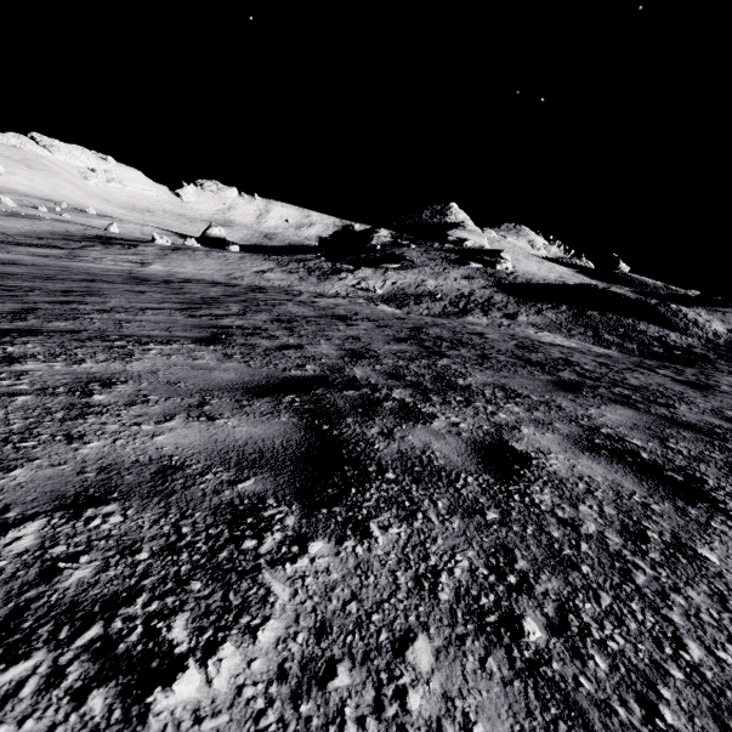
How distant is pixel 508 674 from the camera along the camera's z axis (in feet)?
3.05

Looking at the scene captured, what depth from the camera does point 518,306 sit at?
29.3 m

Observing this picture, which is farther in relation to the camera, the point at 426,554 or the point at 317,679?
the point at 426,554

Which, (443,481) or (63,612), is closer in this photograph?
(63,612)

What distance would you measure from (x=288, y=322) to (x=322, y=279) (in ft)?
76.7

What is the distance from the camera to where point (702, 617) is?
123 cm

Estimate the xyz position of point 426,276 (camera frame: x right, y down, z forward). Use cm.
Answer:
(636, -938, 4051)

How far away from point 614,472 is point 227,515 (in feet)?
7.55

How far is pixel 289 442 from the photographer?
2.18 m

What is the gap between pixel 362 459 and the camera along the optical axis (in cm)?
212

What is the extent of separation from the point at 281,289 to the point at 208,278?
468 centimetres

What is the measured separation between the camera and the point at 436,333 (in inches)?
460

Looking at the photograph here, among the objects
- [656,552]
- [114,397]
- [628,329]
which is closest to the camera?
[656,552]

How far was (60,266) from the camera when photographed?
17851 millimetres

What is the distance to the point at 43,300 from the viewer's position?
7.35m

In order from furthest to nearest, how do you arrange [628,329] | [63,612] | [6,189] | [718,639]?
1. [6,189]
2. [628,329]
3. [718,639]
4. [63,612]

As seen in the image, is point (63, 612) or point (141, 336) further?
point (141, 336)

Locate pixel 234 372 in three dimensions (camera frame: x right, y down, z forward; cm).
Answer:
(-125, 6, 374)

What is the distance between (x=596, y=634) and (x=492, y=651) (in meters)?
0.37

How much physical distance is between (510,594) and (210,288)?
1792 centimetres

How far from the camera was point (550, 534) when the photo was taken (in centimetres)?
160

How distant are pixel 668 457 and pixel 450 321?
57.4 feet

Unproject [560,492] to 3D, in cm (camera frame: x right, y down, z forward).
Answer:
(102, 66, 202)
